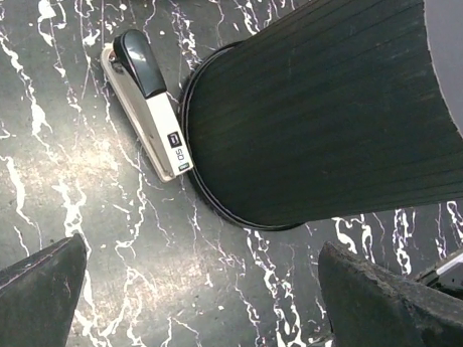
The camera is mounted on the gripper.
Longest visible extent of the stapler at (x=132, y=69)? 0.140 m
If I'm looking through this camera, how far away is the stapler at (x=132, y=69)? 0.364 m
